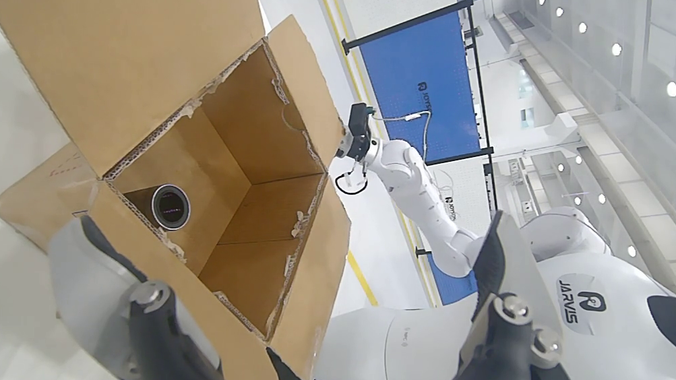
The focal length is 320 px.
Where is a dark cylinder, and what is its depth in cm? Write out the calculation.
Location: (164, 205)
Edges: (148, 188), (184, 224)
Span in the image = sqrt((184 - 148)^2 + (224 - 188)^2) = 51 px
Actual span: about 5.3 cm
Distance = focal length * actual span / span in the image = 320 * 5.3 / 51 = 33.3 cm
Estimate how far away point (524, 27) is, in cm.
639.2
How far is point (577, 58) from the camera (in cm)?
577.2
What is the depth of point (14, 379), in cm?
25.5
